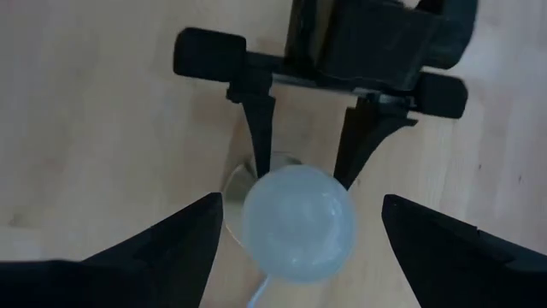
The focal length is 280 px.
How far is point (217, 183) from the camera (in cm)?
26.1
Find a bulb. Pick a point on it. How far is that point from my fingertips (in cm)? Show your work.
Where the fingertips would meet: pixel (303, 202), depth ≈ 10.9 cm
Bulb: pixel (298, 222), depth ≈ 13.1 cm
Forward = object depth - fingertip depth = 13.1 - 10.9 = 2.2 cm
Right of the fingertips ≈ 0.0 cm
Down from the fingertips ≈ 1.3 cm
Distance = √(forward² + right² + down²) = √(2.2² + 0.0² + 1.3²) = 2.6 cm
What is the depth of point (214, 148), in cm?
26.1
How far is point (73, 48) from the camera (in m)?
0.230
